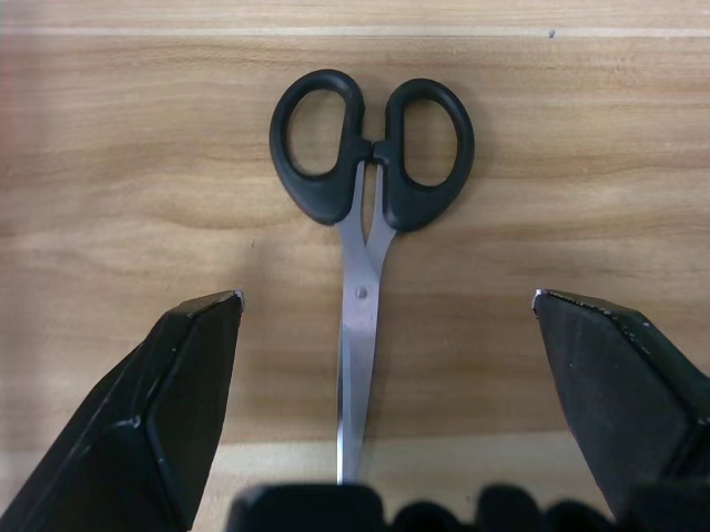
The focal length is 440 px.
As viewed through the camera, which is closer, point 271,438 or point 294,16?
point 271,438

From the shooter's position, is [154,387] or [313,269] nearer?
[154,387]

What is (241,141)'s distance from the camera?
5.57 inches

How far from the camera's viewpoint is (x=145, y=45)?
0.15 meters

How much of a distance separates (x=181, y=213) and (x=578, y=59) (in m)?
0.14

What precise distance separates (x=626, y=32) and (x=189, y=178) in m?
0.16

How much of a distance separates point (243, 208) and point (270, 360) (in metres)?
0.05

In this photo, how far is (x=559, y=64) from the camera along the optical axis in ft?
0.48

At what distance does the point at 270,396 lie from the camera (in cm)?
12.4

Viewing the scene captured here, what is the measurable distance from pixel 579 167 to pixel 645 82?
0.04m

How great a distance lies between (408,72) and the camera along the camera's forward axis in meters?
0.15

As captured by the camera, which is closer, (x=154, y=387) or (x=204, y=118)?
(x=154, y=387)

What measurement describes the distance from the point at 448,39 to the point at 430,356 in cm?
10.7

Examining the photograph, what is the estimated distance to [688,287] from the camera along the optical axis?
0.13 m

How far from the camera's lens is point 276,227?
135mm

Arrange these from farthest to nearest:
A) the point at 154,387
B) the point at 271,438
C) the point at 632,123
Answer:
the point at 632,123 > the point at 271,438 > the point at 154,387

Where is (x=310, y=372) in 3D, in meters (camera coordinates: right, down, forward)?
(-0.013, 0.030, 0.125)

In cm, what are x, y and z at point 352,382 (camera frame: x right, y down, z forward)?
(-0.1, 3.2, 12.2)

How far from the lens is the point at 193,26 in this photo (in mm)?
147

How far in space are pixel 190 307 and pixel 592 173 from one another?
12.5 centimetres

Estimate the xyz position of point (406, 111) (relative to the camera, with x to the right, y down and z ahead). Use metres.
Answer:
(0.017, -0.052, 0.143)

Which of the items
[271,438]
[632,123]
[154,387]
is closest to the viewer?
[154,387]

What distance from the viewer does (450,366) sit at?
12.4cm
